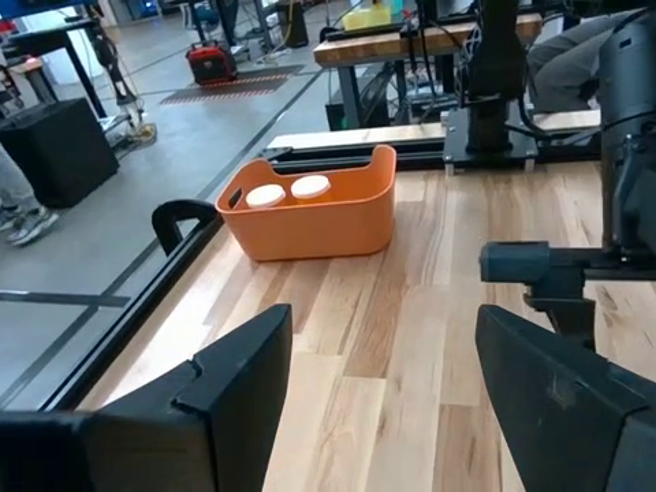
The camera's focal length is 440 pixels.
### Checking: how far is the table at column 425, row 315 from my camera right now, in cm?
Roughly 40.5 cm.

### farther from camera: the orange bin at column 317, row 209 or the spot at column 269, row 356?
The orange bin at column 317, row 209, by depth.

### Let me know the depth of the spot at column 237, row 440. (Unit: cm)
About 6.9 cm from the camera.

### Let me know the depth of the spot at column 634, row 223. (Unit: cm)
About 20.2 cm from the camera.

